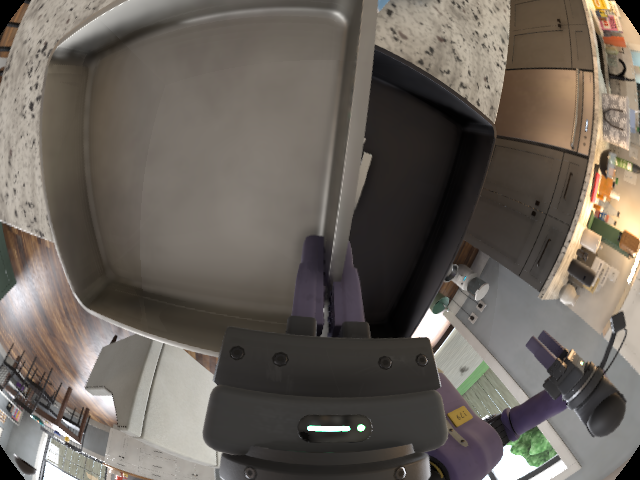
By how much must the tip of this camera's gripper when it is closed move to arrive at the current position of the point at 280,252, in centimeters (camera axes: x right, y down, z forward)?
(-2.9, 0.4, 1.7)

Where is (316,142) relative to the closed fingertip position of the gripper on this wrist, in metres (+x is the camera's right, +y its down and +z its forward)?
(-0.005, -0.059, -0.010)

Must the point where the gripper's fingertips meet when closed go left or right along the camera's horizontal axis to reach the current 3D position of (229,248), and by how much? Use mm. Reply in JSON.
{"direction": "left", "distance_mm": 64}

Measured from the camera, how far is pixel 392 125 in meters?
0.259

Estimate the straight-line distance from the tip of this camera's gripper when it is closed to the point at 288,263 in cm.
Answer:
3.4

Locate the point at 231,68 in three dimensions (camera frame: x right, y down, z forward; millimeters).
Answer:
(-51, -99, 100)

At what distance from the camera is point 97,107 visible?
9.6cm

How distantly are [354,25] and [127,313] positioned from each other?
9.27 inches

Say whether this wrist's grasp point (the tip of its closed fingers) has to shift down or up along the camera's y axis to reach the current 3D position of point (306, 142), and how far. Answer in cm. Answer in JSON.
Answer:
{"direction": "up", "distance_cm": 5.9}

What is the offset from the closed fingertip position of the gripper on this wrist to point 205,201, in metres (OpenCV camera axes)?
(-0.077, -0.029, 0.002)

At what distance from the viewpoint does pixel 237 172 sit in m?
0.126

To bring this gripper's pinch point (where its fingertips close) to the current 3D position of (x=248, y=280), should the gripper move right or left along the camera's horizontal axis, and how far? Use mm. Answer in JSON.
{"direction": "left", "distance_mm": 55}

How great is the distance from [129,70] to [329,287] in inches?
7.85

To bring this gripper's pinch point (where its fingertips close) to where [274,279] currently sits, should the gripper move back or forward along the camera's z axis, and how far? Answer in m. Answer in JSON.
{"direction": "forward", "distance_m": 0.026}

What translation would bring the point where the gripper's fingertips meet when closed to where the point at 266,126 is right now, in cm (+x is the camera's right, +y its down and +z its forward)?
(-3.4, -6.8, -1.5)

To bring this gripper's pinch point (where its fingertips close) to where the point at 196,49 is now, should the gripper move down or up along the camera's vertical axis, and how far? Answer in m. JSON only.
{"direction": "up", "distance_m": 0.121}

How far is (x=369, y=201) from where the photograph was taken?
297 millimetres

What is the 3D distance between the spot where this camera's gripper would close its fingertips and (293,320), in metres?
0.059

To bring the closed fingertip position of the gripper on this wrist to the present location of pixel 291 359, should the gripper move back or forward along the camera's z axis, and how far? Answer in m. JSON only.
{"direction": "back", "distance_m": 0.071}

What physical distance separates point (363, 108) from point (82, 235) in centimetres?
22.8
